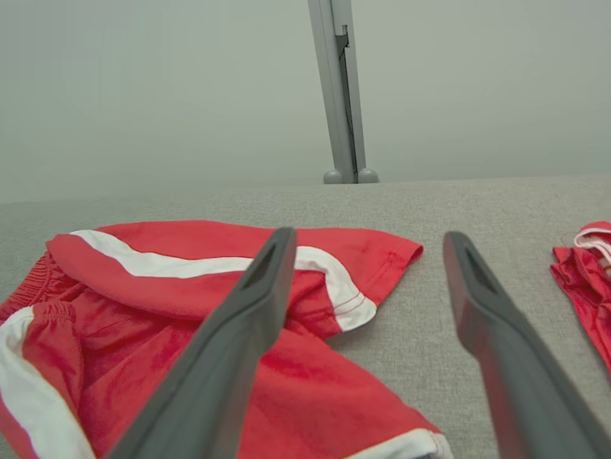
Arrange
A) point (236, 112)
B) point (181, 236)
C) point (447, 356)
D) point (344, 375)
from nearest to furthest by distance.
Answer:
point (344, 375)
point (447, 356)
point (181, 236)
point (236, 112)

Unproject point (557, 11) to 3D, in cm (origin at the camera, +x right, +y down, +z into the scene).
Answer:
(37.5, -33.0, 49.0)

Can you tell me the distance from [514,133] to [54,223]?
68.9 cm

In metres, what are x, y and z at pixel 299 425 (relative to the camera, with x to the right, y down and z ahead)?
(-0.003, 0.094, 0.184)

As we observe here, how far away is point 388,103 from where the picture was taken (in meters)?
0.642

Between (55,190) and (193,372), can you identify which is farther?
(55,190)

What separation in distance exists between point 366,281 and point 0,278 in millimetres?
348

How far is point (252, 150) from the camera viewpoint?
0.765 m

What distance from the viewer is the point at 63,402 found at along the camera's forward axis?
0.205m

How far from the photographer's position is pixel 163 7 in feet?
2.145

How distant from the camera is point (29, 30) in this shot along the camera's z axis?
2.436ft

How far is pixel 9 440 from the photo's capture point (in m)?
0.201

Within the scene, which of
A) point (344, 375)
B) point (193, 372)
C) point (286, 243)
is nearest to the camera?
point (193, 372)

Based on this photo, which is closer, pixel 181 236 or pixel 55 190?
pixel 181 236

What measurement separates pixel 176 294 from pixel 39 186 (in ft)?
2.928

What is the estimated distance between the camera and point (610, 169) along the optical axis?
590 millimetres

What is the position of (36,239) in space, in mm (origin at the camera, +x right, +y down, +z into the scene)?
(-288, 11, 454)

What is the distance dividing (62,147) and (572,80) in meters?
1.006

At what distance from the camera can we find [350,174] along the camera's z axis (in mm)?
742

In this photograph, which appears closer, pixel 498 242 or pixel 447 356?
pixel 447 356

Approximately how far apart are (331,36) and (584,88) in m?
0.427

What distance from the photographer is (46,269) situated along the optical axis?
33.4cm

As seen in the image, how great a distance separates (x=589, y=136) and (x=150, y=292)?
69.7cm
